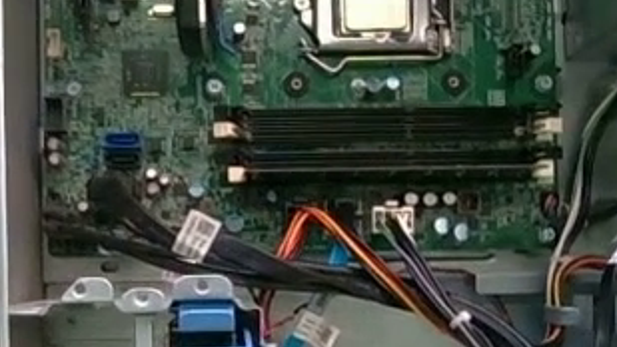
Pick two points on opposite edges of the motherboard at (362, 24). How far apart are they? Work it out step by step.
True size ≈ 24.6 cm
Endpoints: (42, 24), (556, 24)
Apparent size = 556 − 42 = 514 px
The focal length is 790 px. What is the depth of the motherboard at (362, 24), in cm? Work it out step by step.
Depth = focal length × true size ÷ apparent size = 790 × 24.6 ÷ 514 = 37.8 cm
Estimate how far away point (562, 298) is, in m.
0.36
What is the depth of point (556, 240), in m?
0.38
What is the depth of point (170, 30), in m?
0.38
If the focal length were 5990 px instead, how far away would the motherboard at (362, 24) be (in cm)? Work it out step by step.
Depth = focal length × true size ÷ apparent size = 5990 × 24.6 ÷ 514 = 286.7 cm
